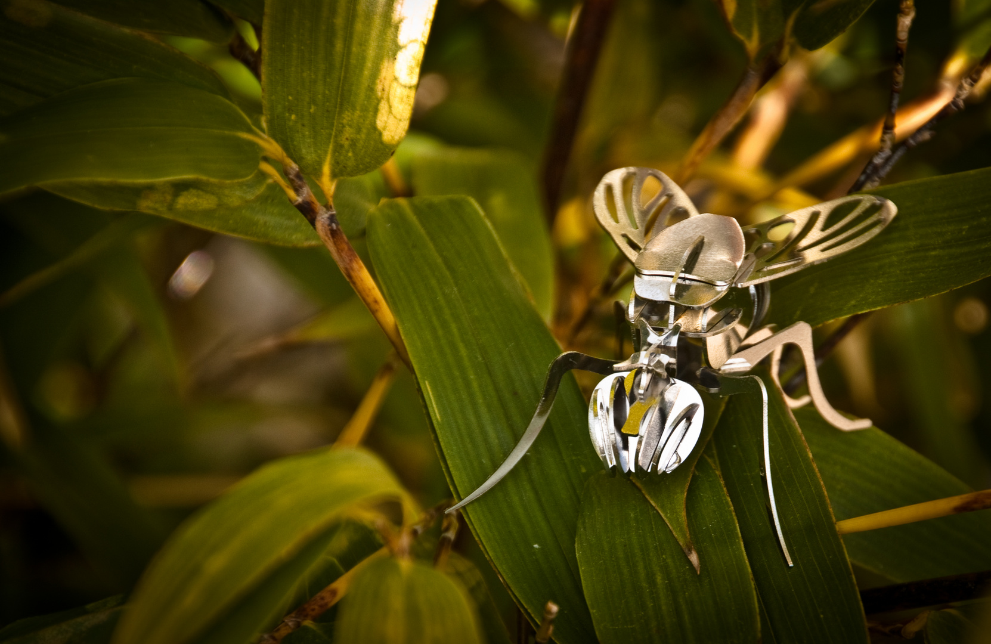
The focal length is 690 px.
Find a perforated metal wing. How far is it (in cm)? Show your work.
Position in the image: (812, 236)
Endpoints: (734, 281), (893, 204)
Apparent size = sqrt((893 - 734)**2 + (281 - 204)**2) = 177 px
Physical size ~ 3.3 cm
Distance = focal length * physical size / apparent size = 690 * 3.3 / 177 = 12.9 cm
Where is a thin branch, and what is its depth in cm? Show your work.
Position in the image: (343, 254)
Endpoints: (281, 158), (410, 370)
Apparent size = sqrt((410 - 281)**2 + (370 - 158)**2) = 248 px
Physical size ~ 4.7 cm
Distance = focal length * physical size / apparent size = 690 * 4.7 / 248 = 13.1 cm
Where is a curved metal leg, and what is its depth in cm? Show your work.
Position in the image: (749, 387)
Endpoints: (739, 377), (791, 566)
Apparent size = sqrt((791 - 739)**2 + (566 - 377)**2) = 196 px
Physical size ~ 3.6 cm
Distance = focal length * physical size / apparent size = 690 * 3.6 / 196 = 12.7 cm
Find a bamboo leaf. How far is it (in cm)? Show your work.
Position in the image: (659, 570)
Endpoints: (582, 512), (758, 627)
Apparent size = sqrt((758 - 582)**2 + (627 - 512)**2) = 210 px
Physical size ~ 3.8 cm
Distance = focal length * physical size / apparent size = 690 * 3.8 / 210 = 12.5 cm
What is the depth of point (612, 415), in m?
0.121
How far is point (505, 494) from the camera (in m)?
0.130
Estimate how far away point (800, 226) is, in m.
0.127
